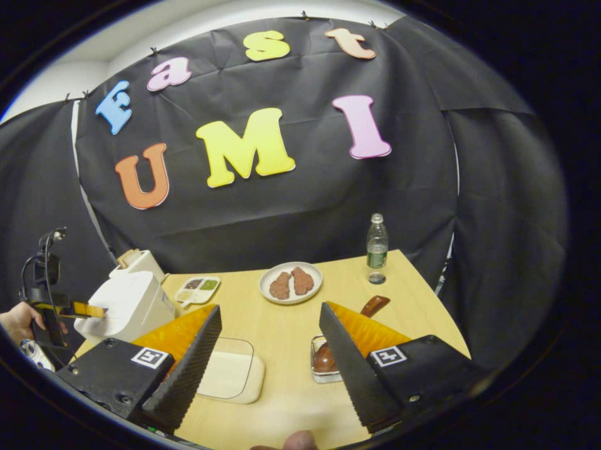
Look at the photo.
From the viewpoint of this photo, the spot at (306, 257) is 857 mm away.
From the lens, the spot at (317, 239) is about 833 mm away.
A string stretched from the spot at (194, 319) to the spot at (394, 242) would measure 901 mm.
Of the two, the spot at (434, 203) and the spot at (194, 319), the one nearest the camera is the spot at (194, 319).
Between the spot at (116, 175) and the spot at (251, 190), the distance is 724 mm.
